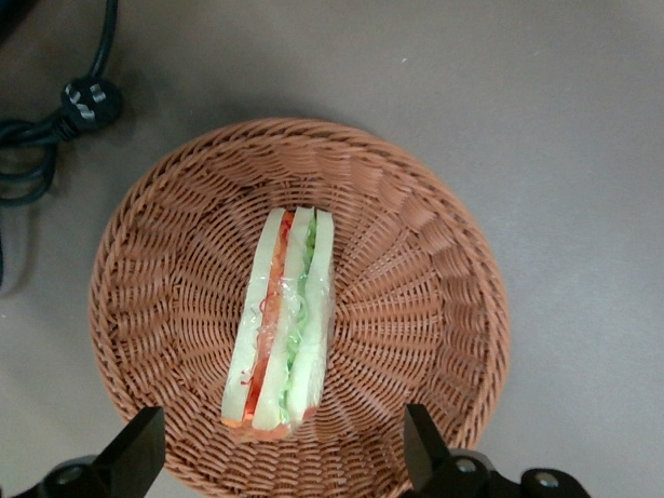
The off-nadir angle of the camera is 12 degrees.
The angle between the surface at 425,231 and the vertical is 27 degrees.
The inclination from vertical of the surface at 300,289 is 47 degrees.
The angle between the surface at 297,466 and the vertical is 49 degrees.
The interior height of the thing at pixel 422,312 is 4.2 cm.
